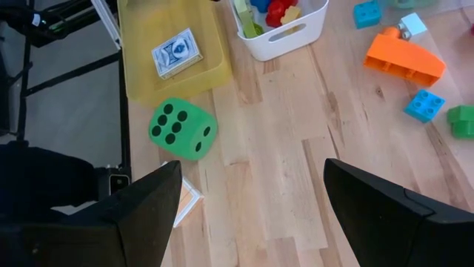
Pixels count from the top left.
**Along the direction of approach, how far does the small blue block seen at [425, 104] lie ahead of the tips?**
Approximately 8.3in.

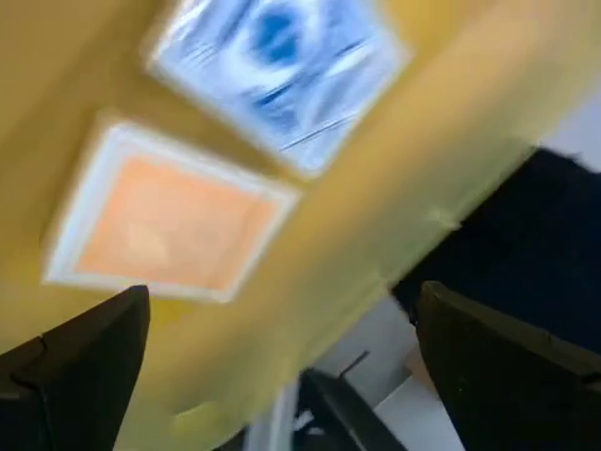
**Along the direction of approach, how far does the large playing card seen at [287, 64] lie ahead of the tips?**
Approximately 2.3in.

